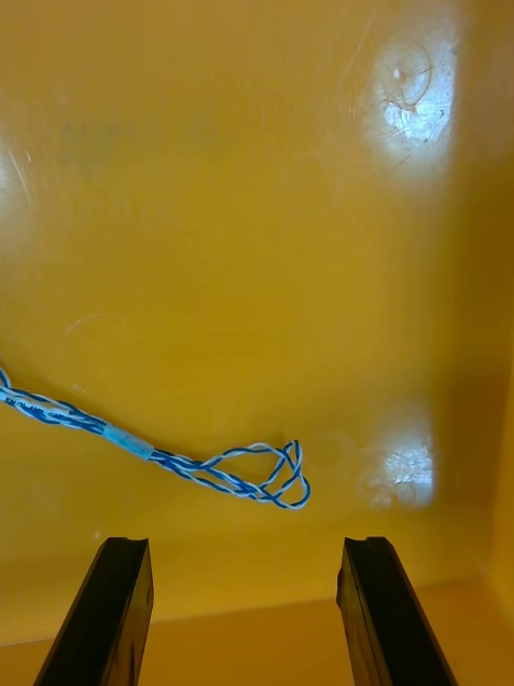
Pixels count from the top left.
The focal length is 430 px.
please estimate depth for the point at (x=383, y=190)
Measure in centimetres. 14.1 cm
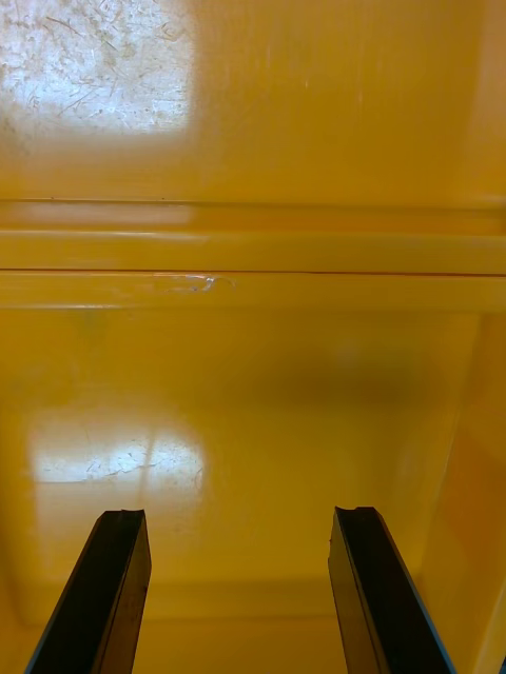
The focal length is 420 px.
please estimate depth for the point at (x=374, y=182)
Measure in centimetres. 20.7 cm
